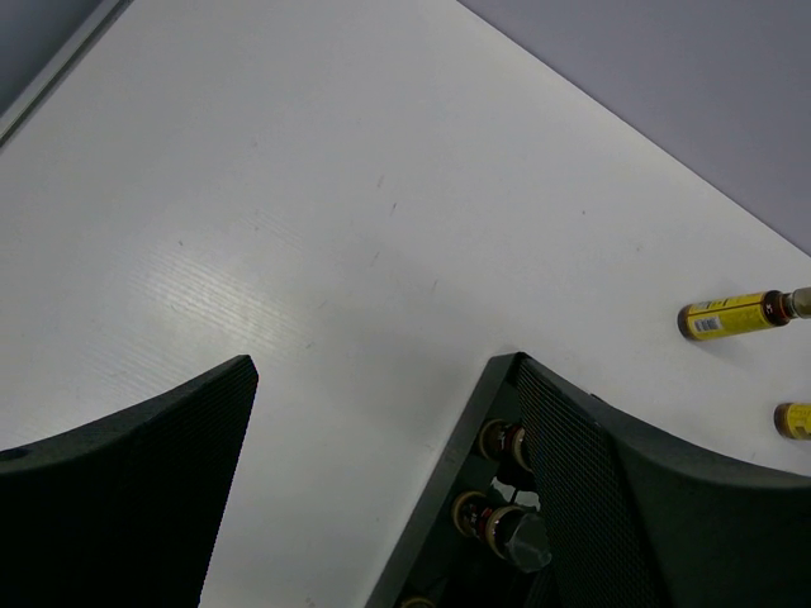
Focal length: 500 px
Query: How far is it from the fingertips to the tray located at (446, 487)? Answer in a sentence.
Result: The tray located at (446, 487) is located 29.6 cm from the end effector's fingertips.
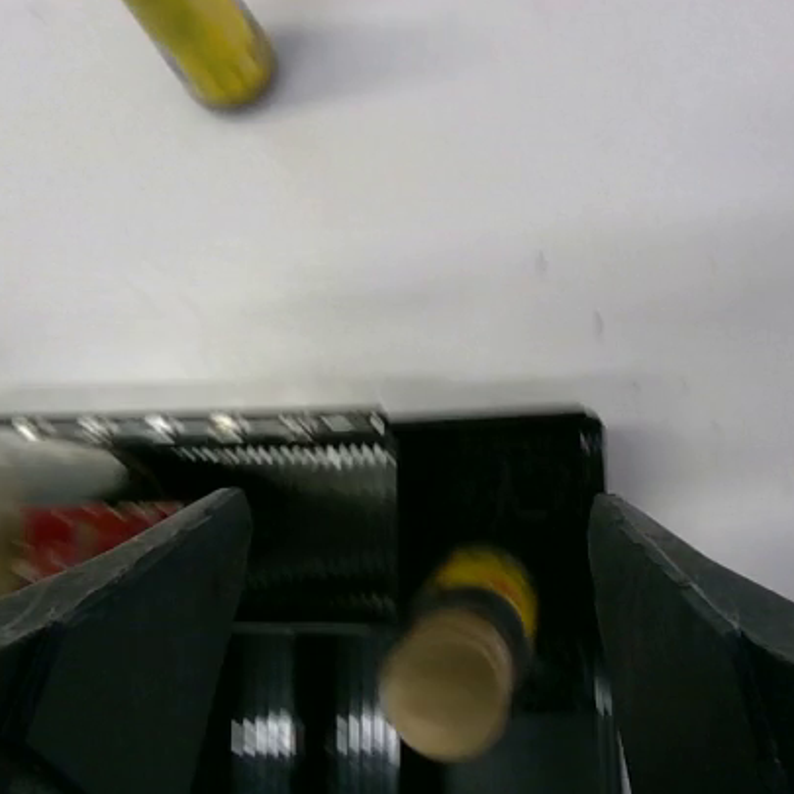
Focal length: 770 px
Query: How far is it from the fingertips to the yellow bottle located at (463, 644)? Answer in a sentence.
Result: The yellow bottle located at (463, 644) is located 4.2 cm from the end effector's fingertips.
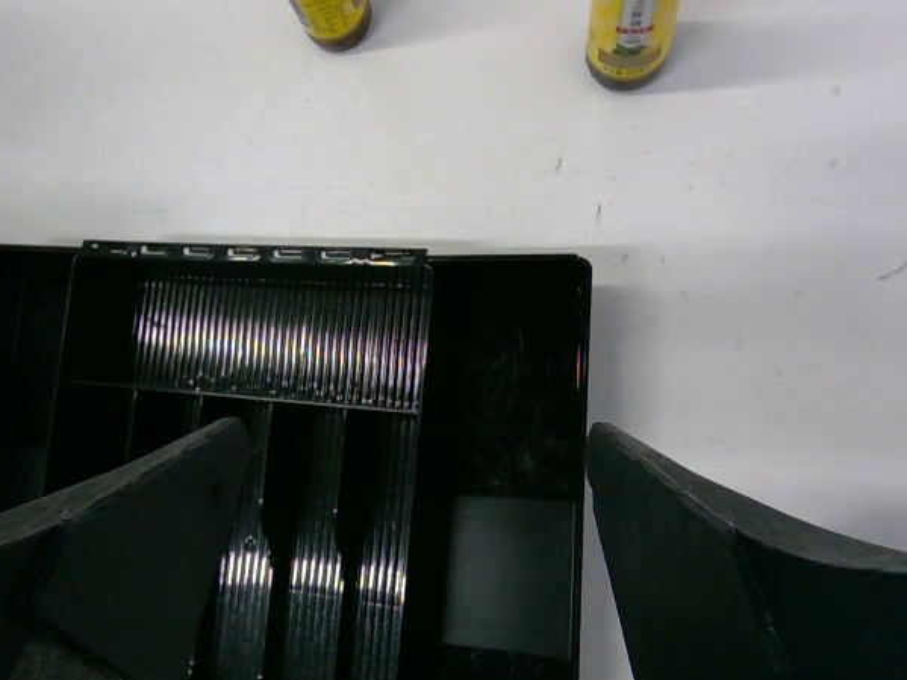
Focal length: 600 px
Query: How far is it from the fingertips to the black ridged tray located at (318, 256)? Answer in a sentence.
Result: The black ridged tray located at (318, 256) is located 18.0 cm from the end effector's fingertips.
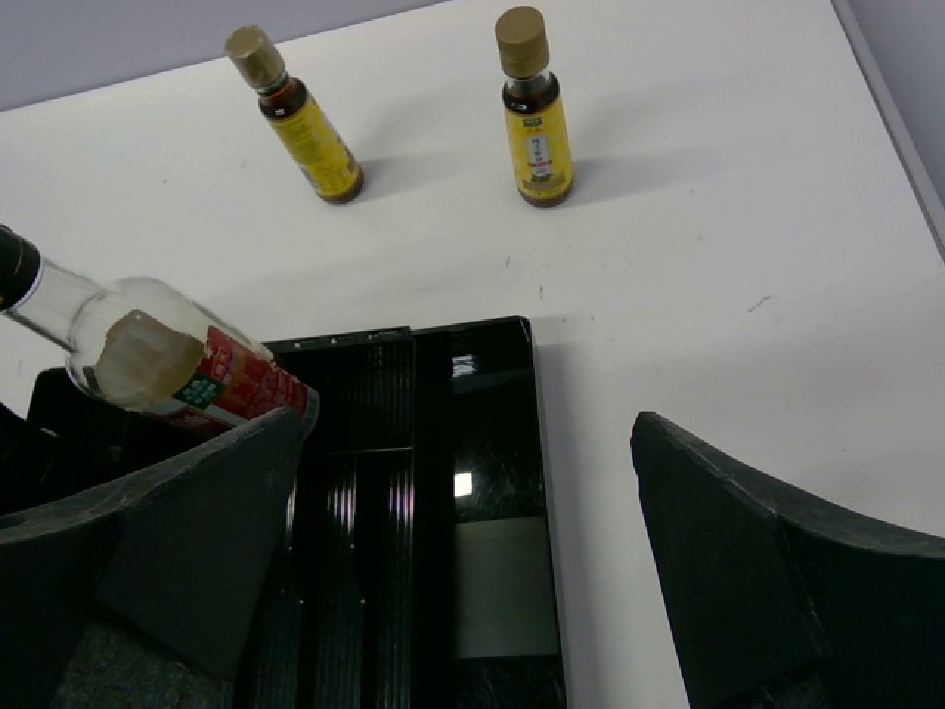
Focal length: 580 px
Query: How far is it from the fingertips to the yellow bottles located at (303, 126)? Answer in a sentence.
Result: The yellow bottles located at (303, 126) is located 34.3 cm from the end effector's fingertips.
